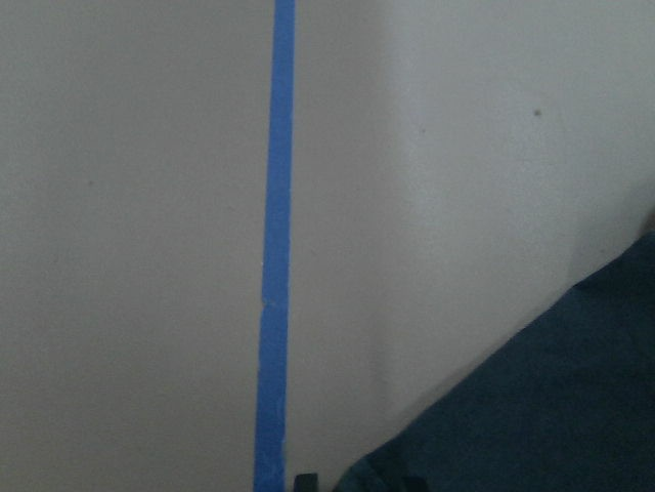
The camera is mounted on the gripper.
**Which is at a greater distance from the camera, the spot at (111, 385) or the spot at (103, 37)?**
spot at (103, 37)

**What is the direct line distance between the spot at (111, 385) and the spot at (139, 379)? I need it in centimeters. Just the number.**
0.9

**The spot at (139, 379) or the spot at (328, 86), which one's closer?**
spot at (139, 379)

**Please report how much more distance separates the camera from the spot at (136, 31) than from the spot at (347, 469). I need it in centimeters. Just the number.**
6.0

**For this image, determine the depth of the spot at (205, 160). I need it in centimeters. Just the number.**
19.6

